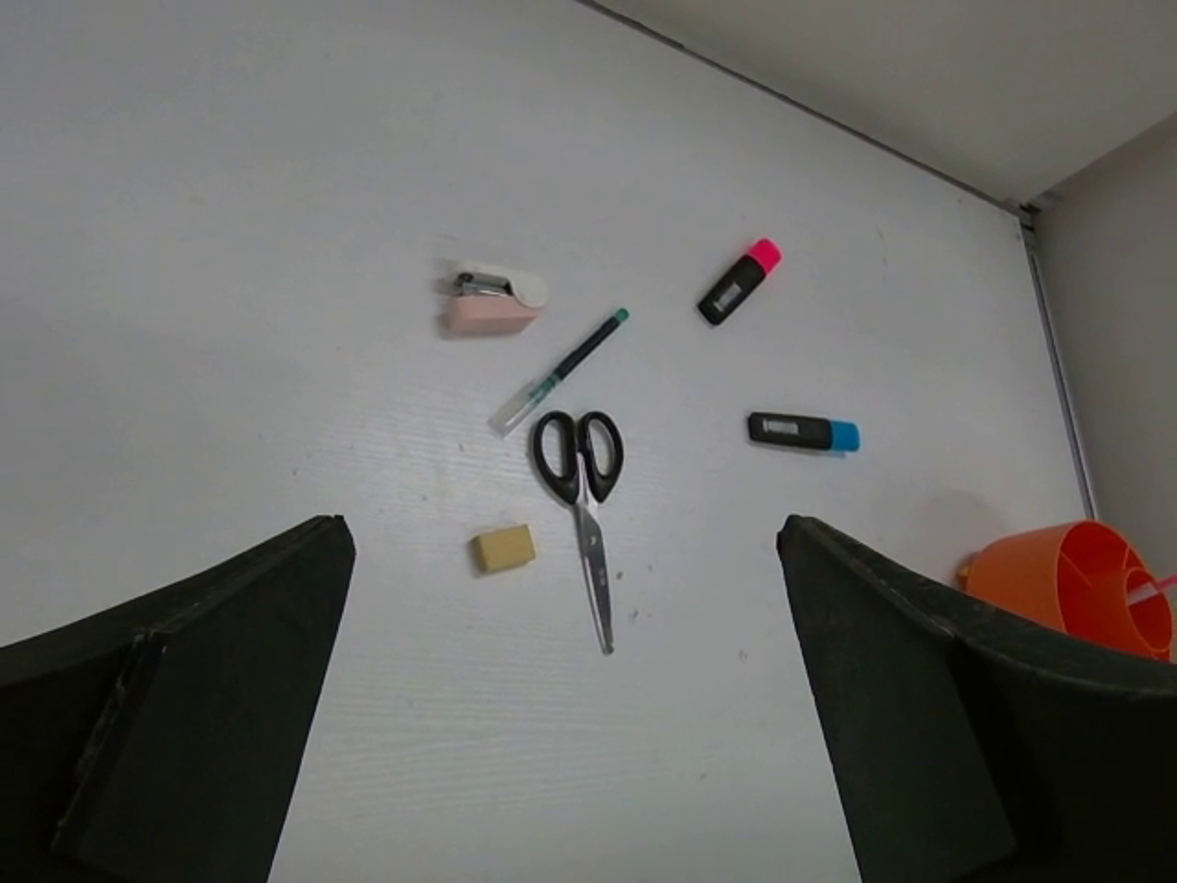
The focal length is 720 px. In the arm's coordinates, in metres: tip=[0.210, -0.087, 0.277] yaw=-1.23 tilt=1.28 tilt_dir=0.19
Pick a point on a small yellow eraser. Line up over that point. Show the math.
Small yellow eraser: at (501, 550)
Where the gripper would land: (351, 645)
Gap right in the picture ≈ 0.078 m
Gap up in the picture ≈ 0.056 m
Picture right, in the arm's axes = (cos(yaw), sin(yaw)) = (cos(-1.23), sin(-1.23)) = (0.334, -0.942)
Picture up, in the arm's axes = (-sin(yaw), cos(yaw)) = (0.942, 0.334)
Move = gap right × picture right + gap up × picture up = 0.078 × (0.334, -0.942) + 0.056 × (0.942, 0.334) = (0.079, -0.055) m
New position = tip + move = (0.210, -0.087) + (0.079, -0.055) = (0.289, -0.142) m
Length of the move = √(0.079² + (-0.055)²) = 0.096 m
Lined up already (within 0.02 m)? 0.096 ≥ 0.02, so no
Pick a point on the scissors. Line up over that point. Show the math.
Scissors: at (582, 486)
Where the gripper would land: (351, 645)
Gap right in the picture ≈ 0.134 m
Gap up in the picture ≈ 0.105 m
Picture right, in the arm's axes = (cos(yaw), sin(yaw)) = (cos(-1.23), sin(-1.23)) = (0.334, -0.942)
Picture up, in the arm's axes = (-sin(yaw), cos(yaw)) = (0.942, 0.334)
Move = gap right × picture right + gap up × picture up = 0.134 × (0.334, -0.942) + 0.105 × (0.942, 0.334) = (0.144, -0.091) m
New position = tip + move = (0.210, -0.087) + (0.144, -0.091) = (0.354, -0.178) m
Length of the move = √(0.144² + (-0.091)²) = 0.170 m
Lined up already (within 0.02 m)? 0.170 ≥ 0.02, so no
